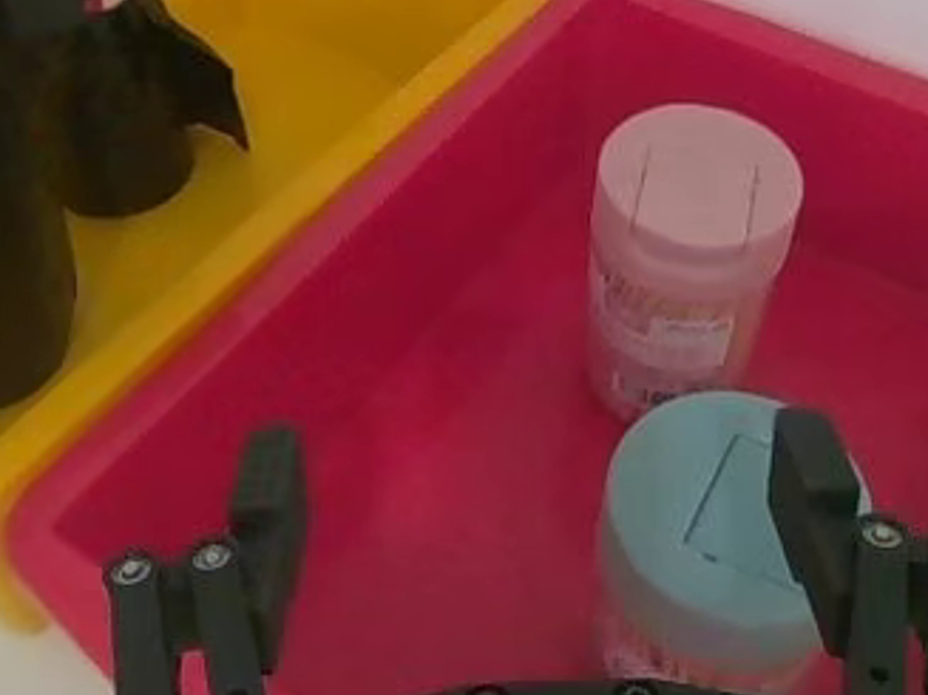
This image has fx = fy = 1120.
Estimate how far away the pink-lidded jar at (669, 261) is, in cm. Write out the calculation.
Actual span ≈ 4.6 cm
Edges: (588, 256), (780, 270)
Span in the image = √((780 - 588)² + (270 - 256)²) = 193 px
Depth = focal length · actual span / span in the image = 1120 · 4.6 / 193 = 26.7 cm
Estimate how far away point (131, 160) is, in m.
0.350
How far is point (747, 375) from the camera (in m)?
0.319
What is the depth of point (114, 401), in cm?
23.6
